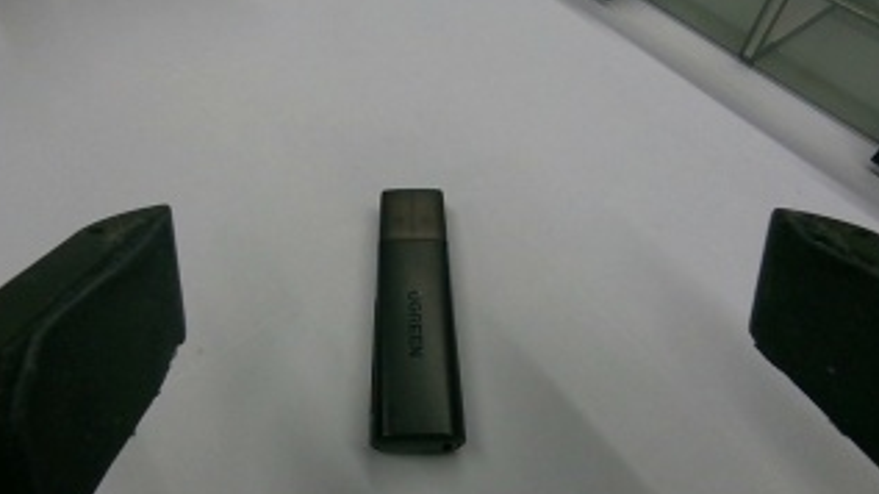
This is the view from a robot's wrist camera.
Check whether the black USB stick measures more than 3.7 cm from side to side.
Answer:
no
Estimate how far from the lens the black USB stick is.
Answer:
11.7 cm
